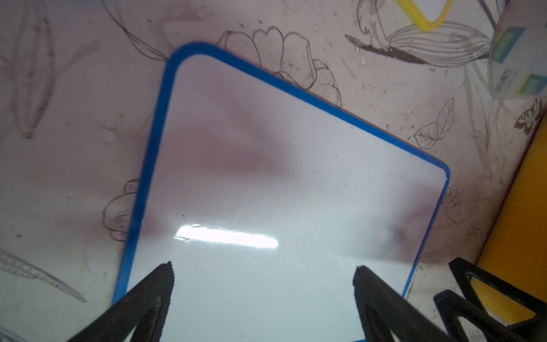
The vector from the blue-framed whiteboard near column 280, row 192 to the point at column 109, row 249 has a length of 11.0 cm.
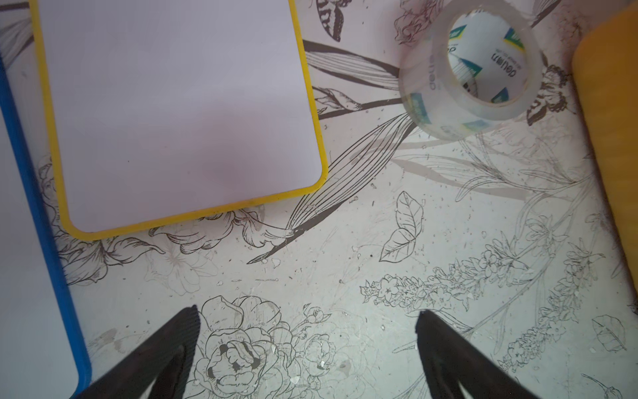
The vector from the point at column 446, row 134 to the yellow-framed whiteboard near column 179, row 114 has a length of 24.3 cm.
